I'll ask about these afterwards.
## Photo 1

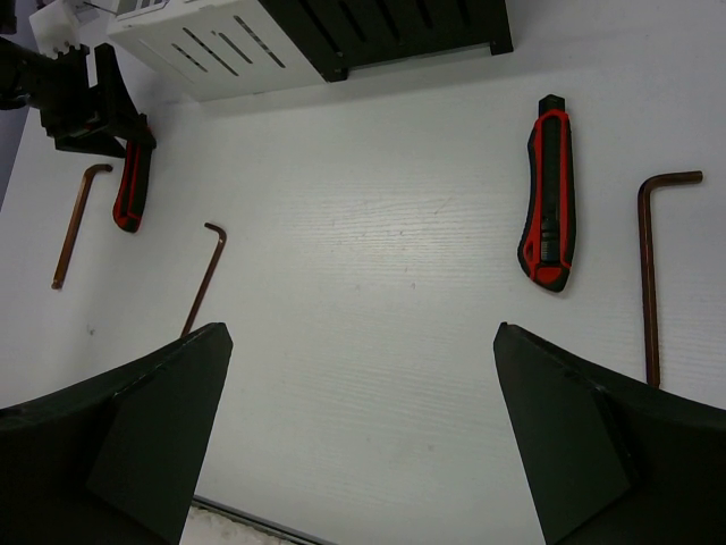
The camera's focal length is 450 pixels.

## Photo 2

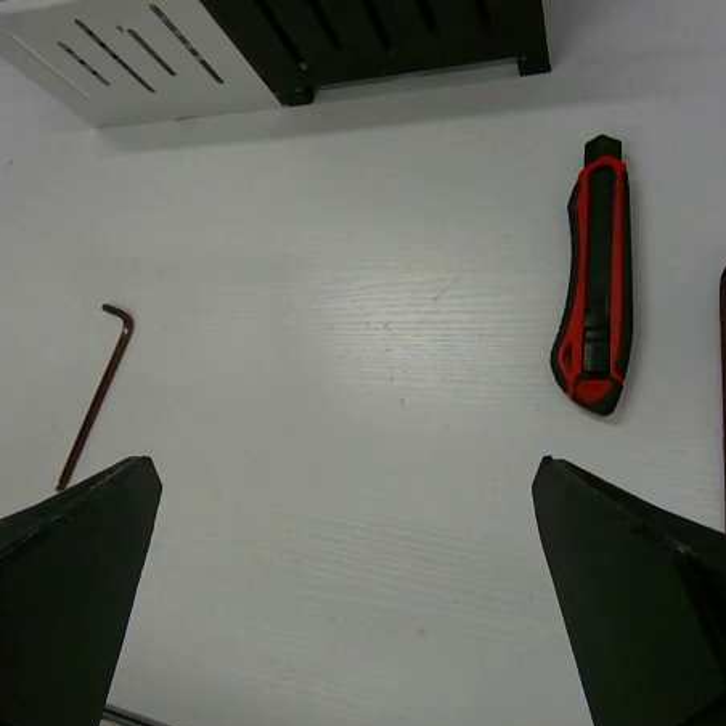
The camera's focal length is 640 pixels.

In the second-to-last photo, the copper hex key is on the right.
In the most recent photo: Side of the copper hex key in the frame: left.
